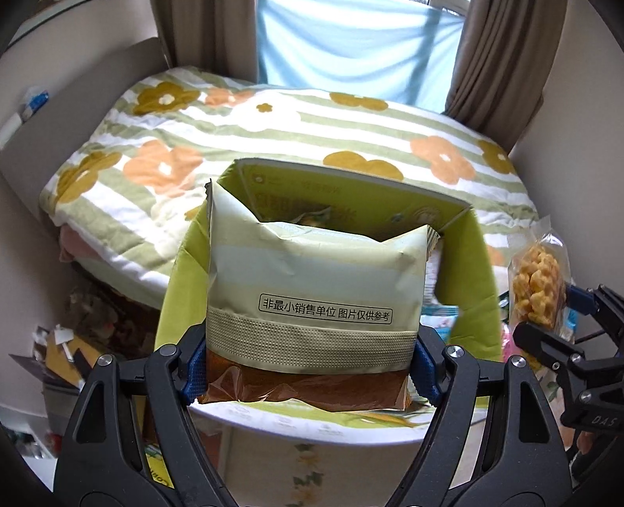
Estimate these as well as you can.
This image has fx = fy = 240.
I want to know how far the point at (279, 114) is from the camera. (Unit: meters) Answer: 0.866 m
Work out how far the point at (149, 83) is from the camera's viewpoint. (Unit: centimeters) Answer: 77.3 cm
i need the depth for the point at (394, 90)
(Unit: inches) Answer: 43.4 in
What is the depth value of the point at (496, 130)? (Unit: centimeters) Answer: 97.6 cm
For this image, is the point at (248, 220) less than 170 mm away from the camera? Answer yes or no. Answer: Yes
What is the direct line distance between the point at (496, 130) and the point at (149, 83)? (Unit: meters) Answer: 1.936 m
